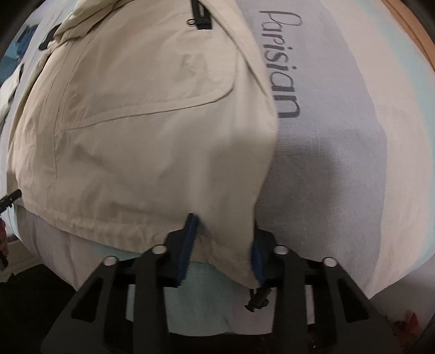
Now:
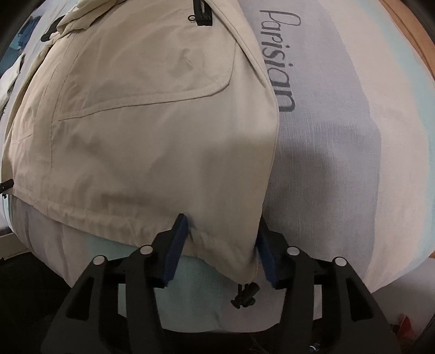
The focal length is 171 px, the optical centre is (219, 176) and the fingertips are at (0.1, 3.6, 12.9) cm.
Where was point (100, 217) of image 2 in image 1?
[109, 227]
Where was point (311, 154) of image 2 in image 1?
[316, 159]
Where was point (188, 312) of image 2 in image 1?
[197, 315]
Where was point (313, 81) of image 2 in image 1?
[317, 85]
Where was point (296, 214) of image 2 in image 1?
[301, 218]
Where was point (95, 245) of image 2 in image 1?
[104, 254]
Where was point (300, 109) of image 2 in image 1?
[305, 113]
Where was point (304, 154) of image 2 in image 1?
[309, 160]
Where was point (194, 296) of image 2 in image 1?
[203, 302]
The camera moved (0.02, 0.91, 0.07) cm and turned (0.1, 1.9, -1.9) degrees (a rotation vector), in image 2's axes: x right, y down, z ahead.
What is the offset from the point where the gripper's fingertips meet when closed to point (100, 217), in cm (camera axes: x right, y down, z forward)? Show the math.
Same point in image 1: (109, 227)
Lens distortion: too large to triangulate
Depth ≈ 13.5 cm
Right of the camera ≈ -11.8 cm
Down from the camera ≈ 4.1 cm
Offset = (right, down, depth) - fingertips = (-11.8, 4.1, 13.5) - (0.1, 3.6, 12.9) = (-11.9, 0.5, 0.6) cm
If I closed now, would that point be between the fingertips? no
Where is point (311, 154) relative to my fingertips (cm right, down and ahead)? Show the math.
Same point in image 1: (316, 159)
Lens distortion: too large to triangulate
Depth ≈ 13.8 cm
Right of the camera ≈ 8.4 cm
Down from the camera ≈ -2.0 cm
Offset = (right, down, depth) - fingertips = (8.4, -2.0, 13.8) - (0.1, 3.6, 12.9) = (8.3, -5.6, 0.9) cm
If I closed now, would that point be between the fingertips? no
